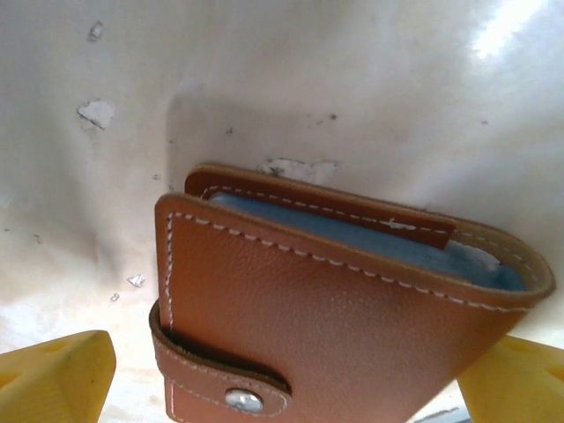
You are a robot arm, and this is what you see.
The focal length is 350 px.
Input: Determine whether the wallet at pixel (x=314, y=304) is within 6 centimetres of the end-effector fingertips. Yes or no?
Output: yes
